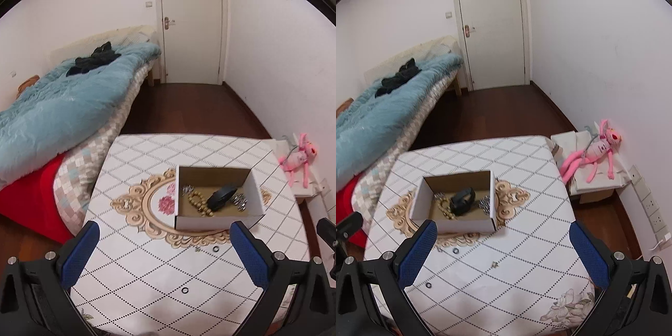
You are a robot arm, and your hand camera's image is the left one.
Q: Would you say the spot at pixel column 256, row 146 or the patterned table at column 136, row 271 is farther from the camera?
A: the spot at pixel column 256, row 146
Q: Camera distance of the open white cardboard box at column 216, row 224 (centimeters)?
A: approx. 28.4 centimeters
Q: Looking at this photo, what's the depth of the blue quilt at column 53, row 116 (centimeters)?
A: approx. 37.2 centimeters
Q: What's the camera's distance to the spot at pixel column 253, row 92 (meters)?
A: approx. 1.305 meters
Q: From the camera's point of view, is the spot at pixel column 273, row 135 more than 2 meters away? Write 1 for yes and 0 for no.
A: 0
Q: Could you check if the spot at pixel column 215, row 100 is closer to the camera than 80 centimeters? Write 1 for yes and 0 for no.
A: 0
